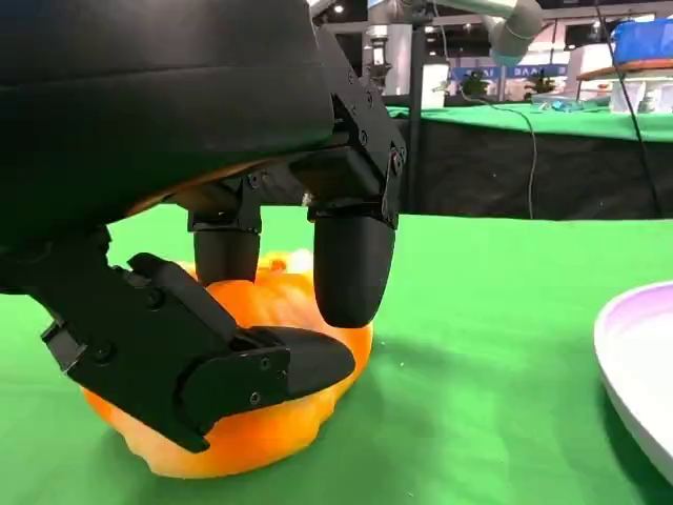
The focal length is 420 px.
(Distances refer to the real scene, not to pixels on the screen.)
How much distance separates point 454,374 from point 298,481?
84 millimetres

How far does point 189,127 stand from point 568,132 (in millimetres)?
862

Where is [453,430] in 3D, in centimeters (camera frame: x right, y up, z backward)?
(4.0, -6.4, -14.9)

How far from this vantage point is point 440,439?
14.5 centimetres

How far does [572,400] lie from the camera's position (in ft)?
0.528

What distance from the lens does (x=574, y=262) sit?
30.8cm

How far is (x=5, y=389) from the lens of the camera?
18.4cm

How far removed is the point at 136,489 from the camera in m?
0.129

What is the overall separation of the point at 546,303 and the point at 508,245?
0.374 ft

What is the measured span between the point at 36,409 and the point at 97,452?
0.047 meters

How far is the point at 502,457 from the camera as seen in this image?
13.6 cm

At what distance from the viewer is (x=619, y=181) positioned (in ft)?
2.535

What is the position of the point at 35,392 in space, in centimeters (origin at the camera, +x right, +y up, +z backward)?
(-13.5, -6.2, -18.0)

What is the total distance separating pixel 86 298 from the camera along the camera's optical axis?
72 mm

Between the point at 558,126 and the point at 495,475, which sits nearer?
the point at 495,475

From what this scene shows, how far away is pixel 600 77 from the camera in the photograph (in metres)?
0.977

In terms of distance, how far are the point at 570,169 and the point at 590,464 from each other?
78.3 cm

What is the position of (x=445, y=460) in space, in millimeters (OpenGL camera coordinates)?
(34, -69, -136)

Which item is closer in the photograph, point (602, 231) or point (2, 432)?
point (2, 432)

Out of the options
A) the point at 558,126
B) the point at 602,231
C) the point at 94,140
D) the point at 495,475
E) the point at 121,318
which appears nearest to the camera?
the point at 94,140

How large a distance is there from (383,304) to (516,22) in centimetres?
143.2

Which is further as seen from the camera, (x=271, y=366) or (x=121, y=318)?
(x=271, y=366)

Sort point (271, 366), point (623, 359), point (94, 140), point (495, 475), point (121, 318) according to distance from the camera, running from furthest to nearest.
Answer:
point (623, 359)
point (495, 475)
point (271, 366)
point (121, 318)
point (94, 140)
